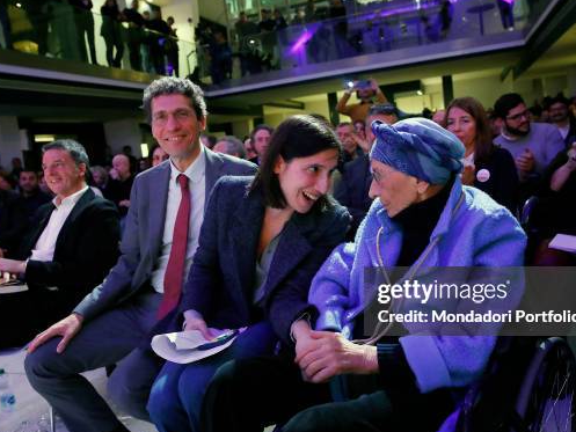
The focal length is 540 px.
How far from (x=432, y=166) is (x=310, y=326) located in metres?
0.56

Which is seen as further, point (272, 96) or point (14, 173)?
point (272, 96)

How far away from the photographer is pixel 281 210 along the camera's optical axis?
5.99ft

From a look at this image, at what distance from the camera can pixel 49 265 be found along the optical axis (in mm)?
2352

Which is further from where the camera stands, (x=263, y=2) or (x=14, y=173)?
(x=263, y=2)

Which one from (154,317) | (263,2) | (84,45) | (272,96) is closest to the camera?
(154,317)

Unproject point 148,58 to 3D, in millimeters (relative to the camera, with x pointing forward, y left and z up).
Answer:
(12810, 3273, 3710)

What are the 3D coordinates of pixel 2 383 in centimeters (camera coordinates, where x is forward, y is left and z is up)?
(314, 165, -97)

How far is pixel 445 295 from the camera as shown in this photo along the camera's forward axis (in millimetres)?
1346

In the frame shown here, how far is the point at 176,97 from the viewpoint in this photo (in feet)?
7.22

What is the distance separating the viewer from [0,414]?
2806mm

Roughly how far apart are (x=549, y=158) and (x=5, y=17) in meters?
8.67

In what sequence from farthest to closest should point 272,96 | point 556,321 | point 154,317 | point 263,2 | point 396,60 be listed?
point 263,2
point 272,96
point 396,60
point 154,317
point 556,321

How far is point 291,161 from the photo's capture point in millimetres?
1715

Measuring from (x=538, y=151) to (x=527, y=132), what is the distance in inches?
6.1

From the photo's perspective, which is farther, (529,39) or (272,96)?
(272,96)

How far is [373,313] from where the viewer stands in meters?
1.46

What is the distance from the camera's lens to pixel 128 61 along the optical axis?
12.1 metres

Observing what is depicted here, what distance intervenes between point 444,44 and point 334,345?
12.7 m

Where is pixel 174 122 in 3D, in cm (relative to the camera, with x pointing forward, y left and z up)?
(220, 46, 38)

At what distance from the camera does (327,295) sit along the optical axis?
155 cm

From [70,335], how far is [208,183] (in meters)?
0.78

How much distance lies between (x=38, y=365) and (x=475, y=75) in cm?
1916
